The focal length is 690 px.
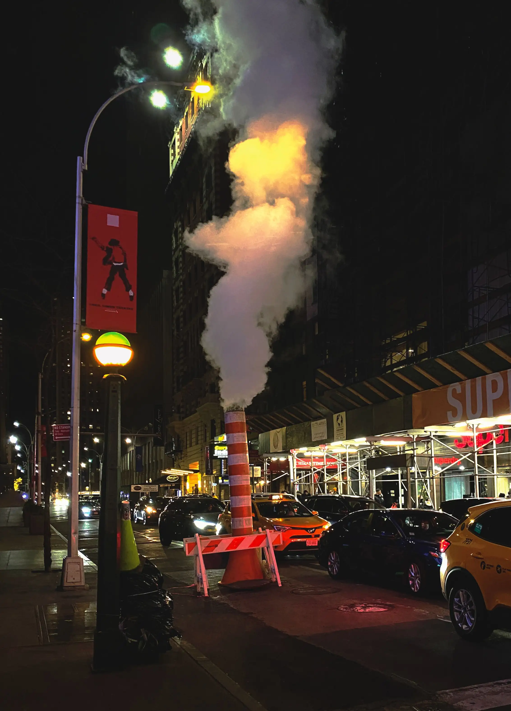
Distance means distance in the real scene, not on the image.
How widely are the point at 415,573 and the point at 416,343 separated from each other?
1921 centimetres

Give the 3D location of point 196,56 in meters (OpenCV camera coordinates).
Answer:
(-1.70, -8.65, 19.84)

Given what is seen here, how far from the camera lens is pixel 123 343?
25.9 feet

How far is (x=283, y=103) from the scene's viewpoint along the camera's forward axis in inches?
648

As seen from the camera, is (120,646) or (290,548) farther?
(290,548)

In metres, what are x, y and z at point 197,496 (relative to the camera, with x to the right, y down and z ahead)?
(-2.07, 5.08, 24.72)

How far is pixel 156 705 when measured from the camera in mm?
5766

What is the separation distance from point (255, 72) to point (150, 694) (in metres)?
14.0

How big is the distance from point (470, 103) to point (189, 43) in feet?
43.4

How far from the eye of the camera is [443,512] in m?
13.3

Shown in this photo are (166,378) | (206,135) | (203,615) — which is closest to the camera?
(203,615)

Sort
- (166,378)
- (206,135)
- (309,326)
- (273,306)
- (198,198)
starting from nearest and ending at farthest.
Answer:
(273,306)
(206,135)
(309,326)
(198,198)
(166,378)

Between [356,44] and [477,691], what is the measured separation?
3166cm

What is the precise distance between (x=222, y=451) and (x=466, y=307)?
767 inches

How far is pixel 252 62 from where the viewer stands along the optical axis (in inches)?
636

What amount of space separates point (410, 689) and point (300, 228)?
11848 millimetres

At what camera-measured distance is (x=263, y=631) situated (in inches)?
358

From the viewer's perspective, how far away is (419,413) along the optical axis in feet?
66.9

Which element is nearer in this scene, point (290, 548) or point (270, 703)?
point (270, 703)

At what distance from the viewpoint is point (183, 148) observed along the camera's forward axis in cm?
5506

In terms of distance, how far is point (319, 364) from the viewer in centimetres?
4094

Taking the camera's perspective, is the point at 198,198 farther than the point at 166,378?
No

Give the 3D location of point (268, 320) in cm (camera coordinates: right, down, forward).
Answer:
(30, -78, 1527)
